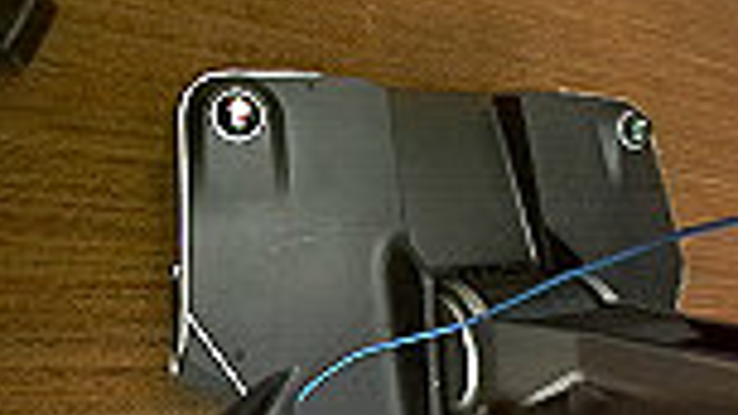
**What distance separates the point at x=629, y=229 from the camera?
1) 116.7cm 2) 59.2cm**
2

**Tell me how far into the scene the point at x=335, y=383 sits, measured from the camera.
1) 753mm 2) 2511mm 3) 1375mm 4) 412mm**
4

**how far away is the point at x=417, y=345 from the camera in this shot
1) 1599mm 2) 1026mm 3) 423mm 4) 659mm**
3

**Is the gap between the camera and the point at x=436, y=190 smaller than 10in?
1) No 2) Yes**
1

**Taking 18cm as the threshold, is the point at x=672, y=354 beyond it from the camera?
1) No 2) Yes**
2

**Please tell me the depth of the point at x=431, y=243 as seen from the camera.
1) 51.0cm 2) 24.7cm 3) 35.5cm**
1

